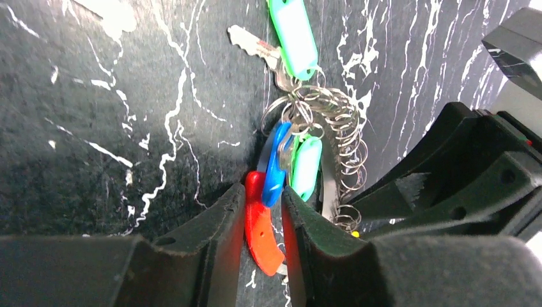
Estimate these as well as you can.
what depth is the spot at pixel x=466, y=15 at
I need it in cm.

29.6 cm

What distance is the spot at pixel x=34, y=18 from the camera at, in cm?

7.7 cm

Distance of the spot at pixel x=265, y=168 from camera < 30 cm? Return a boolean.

true

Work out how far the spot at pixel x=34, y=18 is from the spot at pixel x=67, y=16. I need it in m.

0.008 m

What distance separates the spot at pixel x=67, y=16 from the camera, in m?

0.082 m

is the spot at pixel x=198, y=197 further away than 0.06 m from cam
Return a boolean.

true

